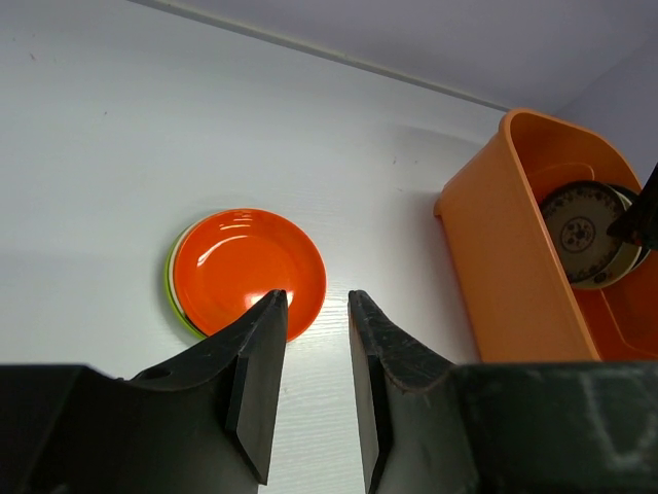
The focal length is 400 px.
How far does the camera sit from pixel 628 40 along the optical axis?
0.756 metres

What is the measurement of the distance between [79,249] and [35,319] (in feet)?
0.226

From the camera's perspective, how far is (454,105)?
75.8 cm

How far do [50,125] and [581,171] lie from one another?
0.701m

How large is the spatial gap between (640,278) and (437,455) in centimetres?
65.7

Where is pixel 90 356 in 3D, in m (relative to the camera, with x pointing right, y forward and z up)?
(-0.196, 0.325, -0.084)

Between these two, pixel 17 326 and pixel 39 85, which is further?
pixel 39 85

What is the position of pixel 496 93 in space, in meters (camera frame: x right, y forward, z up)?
(0.343, 0.834, 0.333)

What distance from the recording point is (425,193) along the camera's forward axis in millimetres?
602

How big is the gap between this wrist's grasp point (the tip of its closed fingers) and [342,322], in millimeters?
300

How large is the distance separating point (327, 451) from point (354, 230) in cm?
25.5

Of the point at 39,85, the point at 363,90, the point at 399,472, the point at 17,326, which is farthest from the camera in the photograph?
the point at 363,90

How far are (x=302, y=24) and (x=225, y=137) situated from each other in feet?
0.901

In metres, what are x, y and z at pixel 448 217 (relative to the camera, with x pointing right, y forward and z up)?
(0.163, 0.561, 0.049)

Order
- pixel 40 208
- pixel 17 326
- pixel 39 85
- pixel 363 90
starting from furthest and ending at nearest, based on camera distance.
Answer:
pixel 363 90 > pixel 39 85 > pixel 40 208 > pixel 17 326

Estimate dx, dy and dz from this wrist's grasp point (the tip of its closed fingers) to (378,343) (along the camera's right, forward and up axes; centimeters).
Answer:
(1.7, -5.8, -0.4)

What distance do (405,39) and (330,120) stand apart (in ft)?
0.784

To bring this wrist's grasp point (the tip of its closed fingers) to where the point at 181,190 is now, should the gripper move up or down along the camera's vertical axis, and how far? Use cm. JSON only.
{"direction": "up", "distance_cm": 8.2}

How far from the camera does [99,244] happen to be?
0.367 meters

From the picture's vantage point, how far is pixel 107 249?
368 mm

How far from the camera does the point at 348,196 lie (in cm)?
53.1

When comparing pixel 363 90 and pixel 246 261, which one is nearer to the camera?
pixel 246 261

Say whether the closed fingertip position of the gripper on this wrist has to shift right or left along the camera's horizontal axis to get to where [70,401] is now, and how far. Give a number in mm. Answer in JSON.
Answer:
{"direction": "left", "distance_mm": 17}

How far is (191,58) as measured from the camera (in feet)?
1.699

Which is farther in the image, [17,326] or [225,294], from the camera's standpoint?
[225,294]

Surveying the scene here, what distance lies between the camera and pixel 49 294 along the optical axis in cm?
33.1

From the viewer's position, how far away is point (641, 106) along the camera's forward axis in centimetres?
76.1
